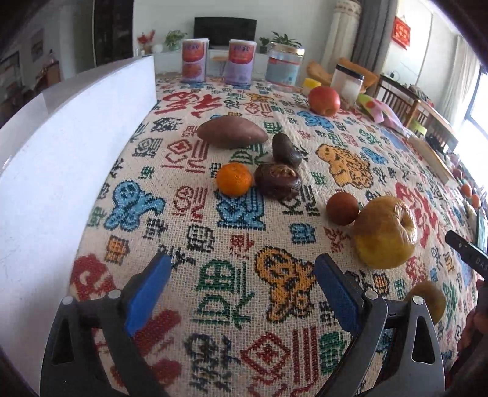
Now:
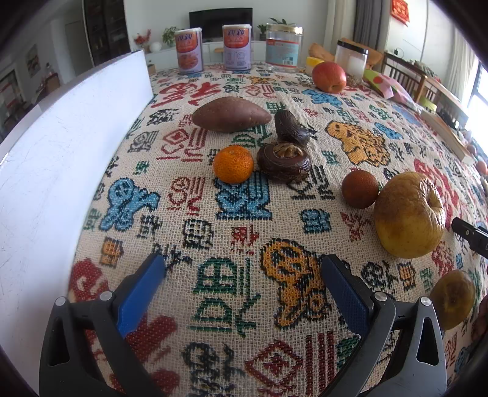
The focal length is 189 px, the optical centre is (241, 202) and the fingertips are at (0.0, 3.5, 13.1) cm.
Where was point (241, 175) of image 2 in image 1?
[240, 189]
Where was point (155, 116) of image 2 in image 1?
[158, 123]
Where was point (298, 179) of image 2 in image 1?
[289, 196]
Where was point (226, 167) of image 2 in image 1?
[228, 182]
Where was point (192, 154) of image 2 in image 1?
[195, 165]
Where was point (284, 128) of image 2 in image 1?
[281, 151]
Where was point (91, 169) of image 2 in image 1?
[97, 168]
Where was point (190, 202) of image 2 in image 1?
[194, 210]
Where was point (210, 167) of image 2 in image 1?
[212, 180]
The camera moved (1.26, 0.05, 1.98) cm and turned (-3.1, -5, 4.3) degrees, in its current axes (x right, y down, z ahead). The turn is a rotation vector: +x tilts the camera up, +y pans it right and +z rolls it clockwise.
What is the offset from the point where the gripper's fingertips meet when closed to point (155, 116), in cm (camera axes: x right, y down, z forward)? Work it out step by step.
In image 1: (158, 123)
Lens distortion: too large to triangulate
Depth ≈ 22.9 cm
Right of the camera ≈ -12.3 cm
Down from the camera ≈ -12.2 cm
Offset = (right, down, depth) − fingertips = (-12.3, -12.2, 22.9) − (0.0, 3.5, 13.1) = (-12.3, -15.7, 9.8) cm
Is that point where the fingertips would close? no
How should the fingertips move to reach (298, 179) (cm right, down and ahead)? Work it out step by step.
In image 1: (289, 196)
Lens distortion: small
With the camera's turn undone = (289, 196) rotated by (3.1, 5, -4.3) degrees = (306, 181)
Shift in x = 306 − 298 = 8 px, too small to triangulate
Depth ≈ 14.4 cm
Right of the camera ≈ 4.5 cm
Down from the camera ≈ -1.8 cm
Offset = (right, down, depth) − fingertips = (4.5, -1.8, 14.4) − (0.0, 3.5, 13.1) = (4.5, -5.3, 1.3) cm
Is that point where the fingertips would close? no
